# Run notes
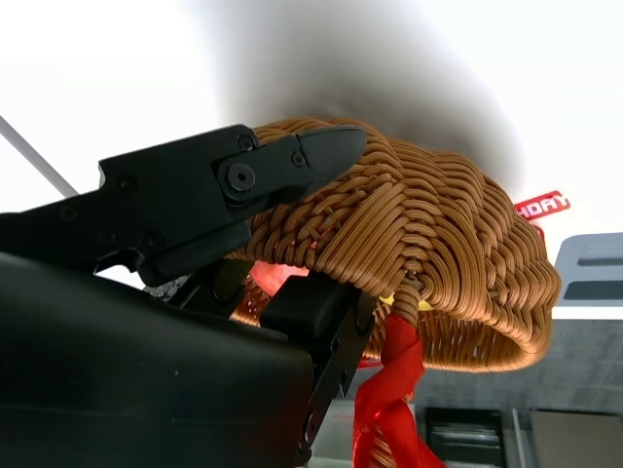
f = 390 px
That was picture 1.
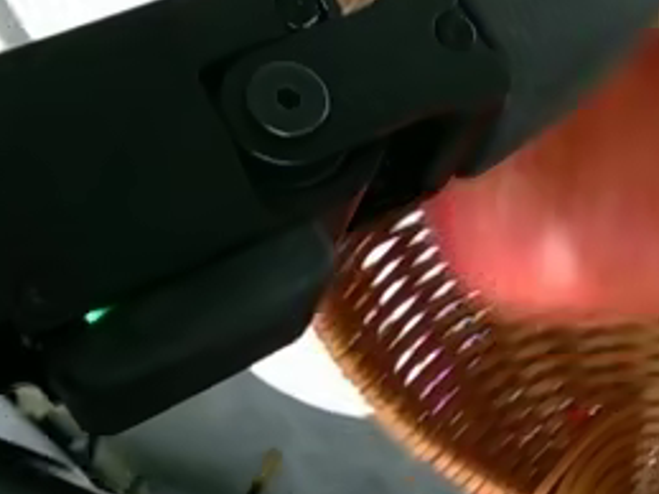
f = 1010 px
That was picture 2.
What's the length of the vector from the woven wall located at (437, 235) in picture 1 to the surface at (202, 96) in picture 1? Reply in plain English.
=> Around 15.9 centimetres, point to point.
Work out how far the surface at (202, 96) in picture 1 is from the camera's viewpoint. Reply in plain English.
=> The depth is 22.0 centimetres.
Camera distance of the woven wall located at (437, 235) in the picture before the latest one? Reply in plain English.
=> Estimated at 13.4 centimetres.
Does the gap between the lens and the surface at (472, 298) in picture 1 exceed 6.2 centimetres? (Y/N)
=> Y.
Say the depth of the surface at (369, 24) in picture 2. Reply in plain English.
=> Around 8.6 centimetres.
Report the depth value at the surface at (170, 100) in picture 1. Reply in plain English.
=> I'd estimate 22.5 centimetres.
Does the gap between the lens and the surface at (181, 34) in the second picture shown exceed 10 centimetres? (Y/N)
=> N.
